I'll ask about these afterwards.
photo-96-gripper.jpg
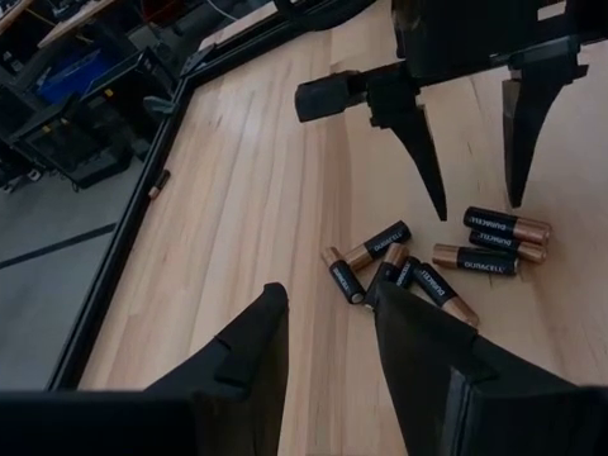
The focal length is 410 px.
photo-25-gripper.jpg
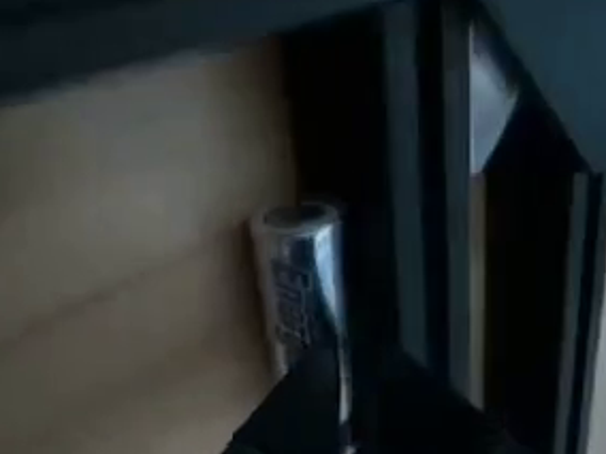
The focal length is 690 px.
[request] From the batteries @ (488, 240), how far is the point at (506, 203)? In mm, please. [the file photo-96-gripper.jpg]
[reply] 37 millimeters
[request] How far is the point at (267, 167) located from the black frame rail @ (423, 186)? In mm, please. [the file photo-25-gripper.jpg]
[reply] 26 millimeters
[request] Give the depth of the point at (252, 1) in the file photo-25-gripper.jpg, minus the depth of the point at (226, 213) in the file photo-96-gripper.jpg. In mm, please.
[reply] -344 millimeters
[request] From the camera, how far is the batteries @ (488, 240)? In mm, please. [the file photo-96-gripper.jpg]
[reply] 257 millimeters
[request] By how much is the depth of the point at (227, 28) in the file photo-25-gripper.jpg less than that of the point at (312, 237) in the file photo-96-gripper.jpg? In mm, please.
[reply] 267 millimeters
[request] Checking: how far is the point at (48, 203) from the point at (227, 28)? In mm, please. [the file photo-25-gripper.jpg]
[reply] 33 millimeters
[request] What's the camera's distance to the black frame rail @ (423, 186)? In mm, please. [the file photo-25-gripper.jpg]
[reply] 115 millimeters
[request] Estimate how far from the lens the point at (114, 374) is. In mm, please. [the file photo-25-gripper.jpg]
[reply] 101 millimeters
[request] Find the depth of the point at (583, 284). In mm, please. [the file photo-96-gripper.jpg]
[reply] 226 millimeters
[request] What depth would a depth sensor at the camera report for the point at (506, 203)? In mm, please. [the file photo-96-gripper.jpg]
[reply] 277 millimeters
